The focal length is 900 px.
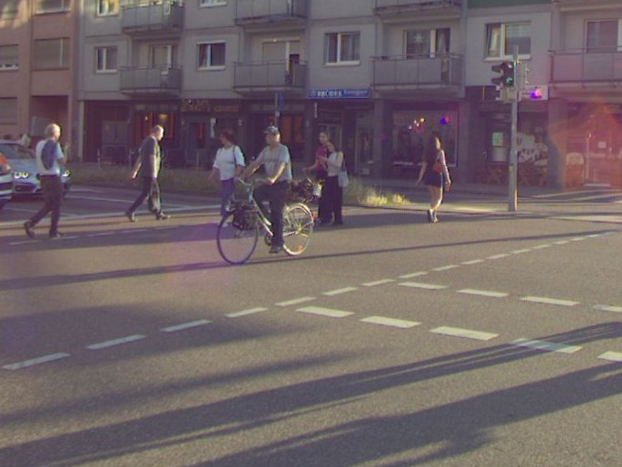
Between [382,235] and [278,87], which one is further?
[278,87]

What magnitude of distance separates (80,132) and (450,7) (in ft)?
74.3

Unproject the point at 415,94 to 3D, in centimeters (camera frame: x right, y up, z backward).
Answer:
(422, 534, -3580)

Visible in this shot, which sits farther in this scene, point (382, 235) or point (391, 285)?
point (382, 235)

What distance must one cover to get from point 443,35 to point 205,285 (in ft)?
88.0

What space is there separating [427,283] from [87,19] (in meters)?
40.4

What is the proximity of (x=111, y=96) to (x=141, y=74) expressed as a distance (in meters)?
3.84

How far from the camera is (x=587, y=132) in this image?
3979cm

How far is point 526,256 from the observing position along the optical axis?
1146 centimetres

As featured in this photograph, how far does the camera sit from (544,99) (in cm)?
3424

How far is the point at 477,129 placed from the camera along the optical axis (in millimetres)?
33363

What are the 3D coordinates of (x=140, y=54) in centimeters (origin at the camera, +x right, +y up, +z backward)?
(-843, 858, -4435)

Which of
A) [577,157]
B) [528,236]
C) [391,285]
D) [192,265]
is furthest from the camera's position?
[577,157]

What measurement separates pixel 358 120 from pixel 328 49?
14.0 ft

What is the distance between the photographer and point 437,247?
40.6 ft

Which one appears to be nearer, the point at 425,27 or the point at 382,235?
the point at 382,235

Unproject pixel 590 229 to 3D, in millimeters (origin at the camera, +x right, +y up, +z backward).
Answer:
(4647, 61, -14882)

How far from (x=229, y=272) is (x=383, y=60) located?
2514 cm

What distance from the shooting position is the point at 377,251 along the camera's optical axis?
11.9 meters

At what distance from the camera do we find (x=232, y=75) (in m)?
39.9

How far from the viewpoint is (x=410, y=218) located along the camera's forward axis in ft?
55.1

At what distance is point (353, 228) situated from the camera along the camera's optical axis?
1484cm

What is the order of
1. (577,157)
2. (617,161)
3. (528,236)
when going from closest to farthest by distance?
(528,236) < (577,157) < (617,161)
